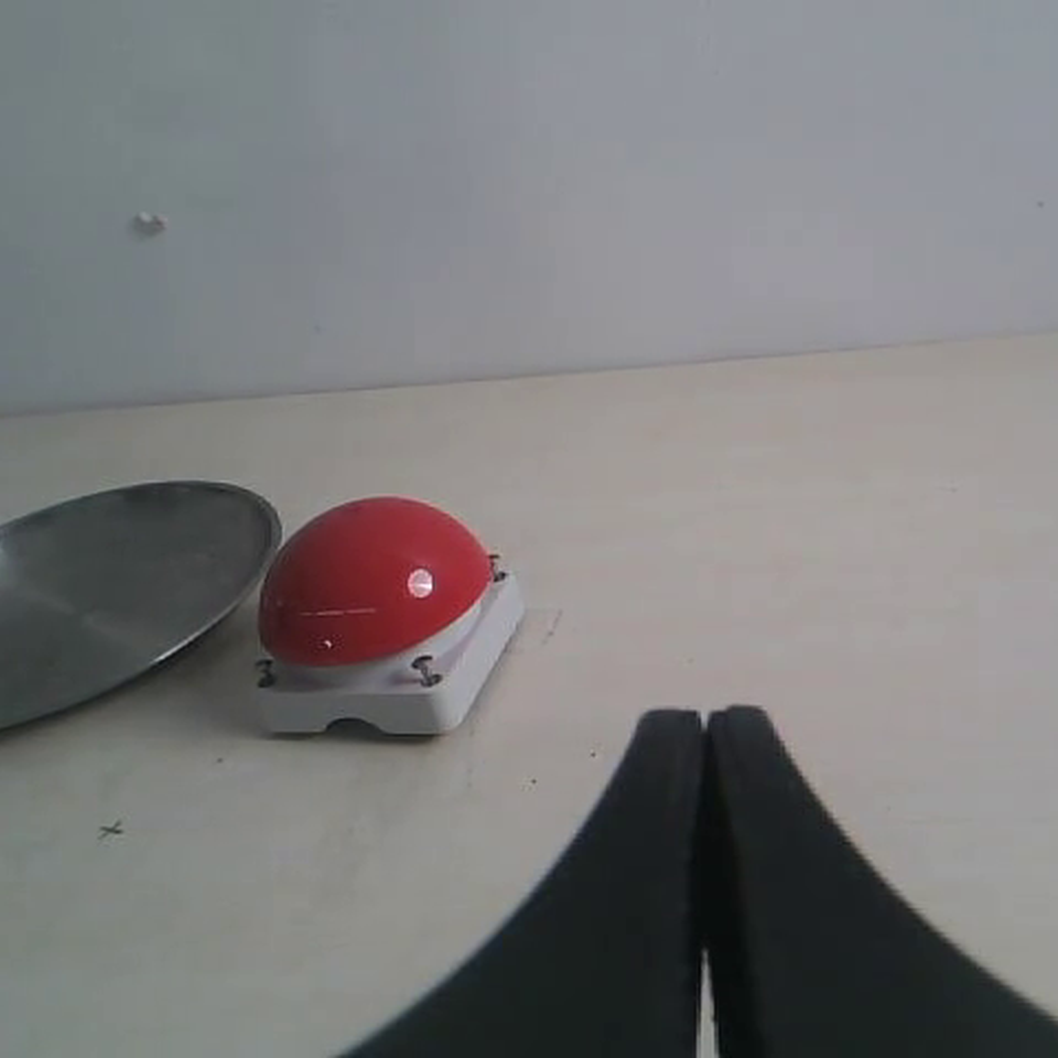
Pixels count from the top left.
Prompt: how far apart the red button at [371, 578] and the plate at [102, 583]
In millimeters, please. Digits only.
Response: 230

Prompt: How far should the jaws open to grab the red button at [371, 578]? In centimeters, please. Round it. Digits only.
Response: 10

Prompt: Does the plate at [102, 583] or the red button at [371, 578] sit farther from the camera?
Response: plate

